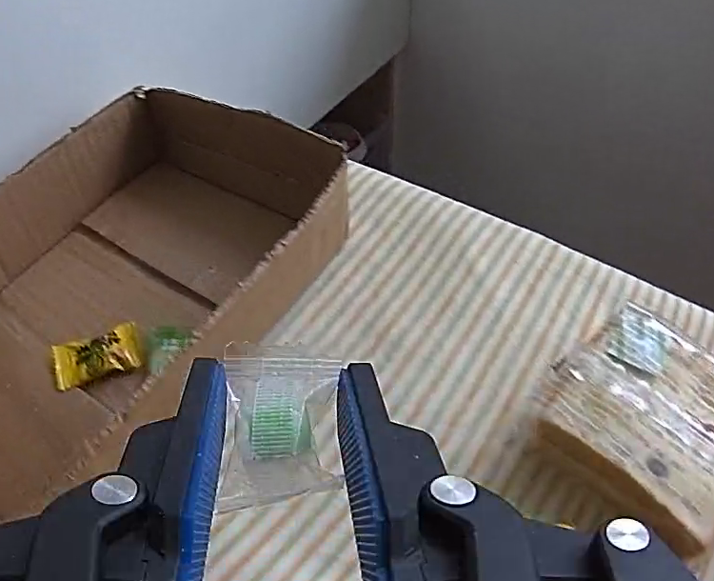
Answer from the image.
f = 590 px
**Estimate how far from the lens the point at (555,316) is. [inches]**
12 inches

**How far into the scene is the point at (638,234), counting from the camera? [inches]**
30 inches

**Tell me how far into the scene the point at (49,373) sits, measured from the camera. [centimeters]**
27 centimeters

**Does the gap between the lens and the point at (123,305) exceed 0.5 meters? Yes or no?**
No

